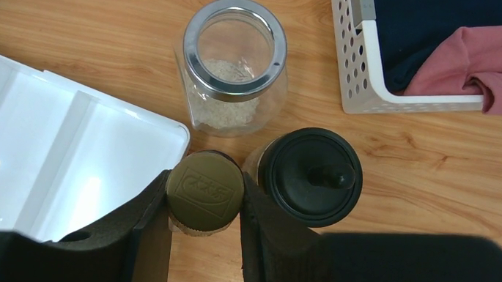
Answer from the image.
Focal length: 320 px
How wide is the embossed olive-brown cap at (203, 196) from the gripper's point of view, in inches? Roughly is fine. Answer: 1 in
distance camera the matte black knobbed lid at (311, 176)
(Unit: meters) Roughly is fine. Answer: 0.18 m
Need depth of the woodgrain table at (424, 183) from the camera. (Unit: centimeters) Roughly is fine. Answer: 31 cm
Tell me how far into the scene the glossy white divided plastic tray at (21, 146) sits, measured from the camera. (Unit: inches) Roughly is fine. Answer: 11 in
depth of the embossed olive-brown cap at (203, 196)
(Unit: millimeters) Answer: 113 mm
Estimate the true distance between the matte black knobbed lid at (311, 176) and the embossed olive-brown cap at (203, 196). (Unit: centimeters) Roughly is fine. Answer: 9 cm
